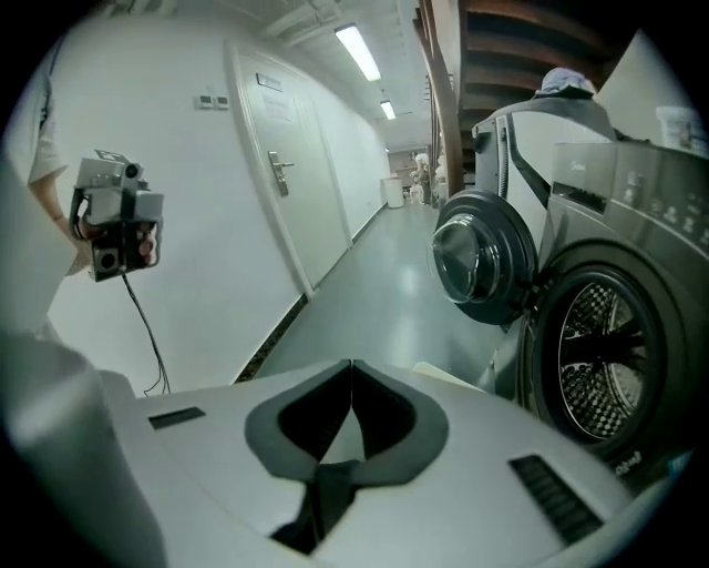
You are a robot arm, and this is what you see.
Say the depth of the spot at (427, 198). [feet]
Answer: 12.3
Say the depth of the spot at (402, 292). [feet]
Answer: 4.0
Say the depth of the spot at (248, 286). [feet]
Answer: 2.8
